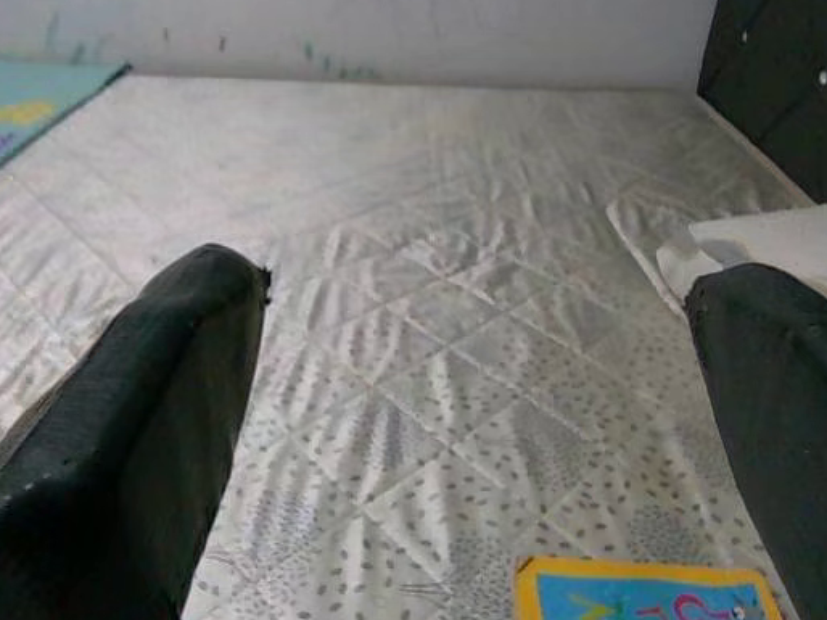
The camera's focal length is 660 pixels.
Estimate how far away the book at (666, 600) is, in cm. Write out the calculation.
Actual size ≈ 18.8 cm
Edges: (515, 600), (776, 600)
Size in pixels = 776 - 515 = 261 px
Distance from the camera = focal length × actual size / size in pixels = 660 × 18.8 / 261 = 47.5 cm
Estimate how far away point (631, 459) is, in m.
0.578
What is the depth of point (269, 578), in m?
0.472
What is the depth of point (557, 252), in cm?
86.2
